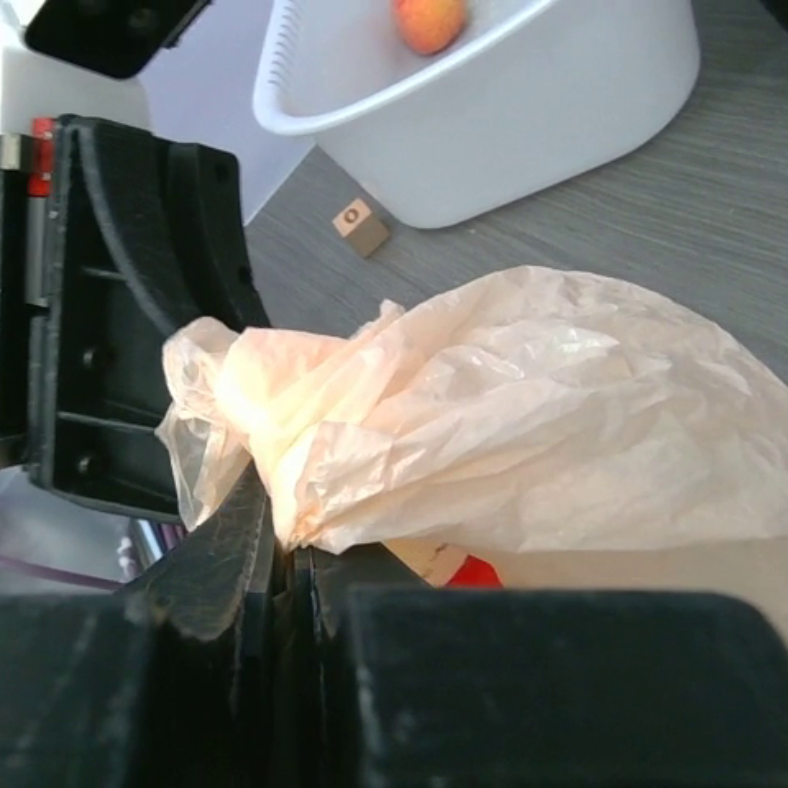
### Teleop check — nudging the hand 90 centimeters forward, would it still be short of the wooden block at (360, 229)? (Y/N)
N

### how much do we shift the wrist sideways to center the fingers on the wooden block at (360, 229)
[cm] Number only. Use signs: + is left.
-5.0

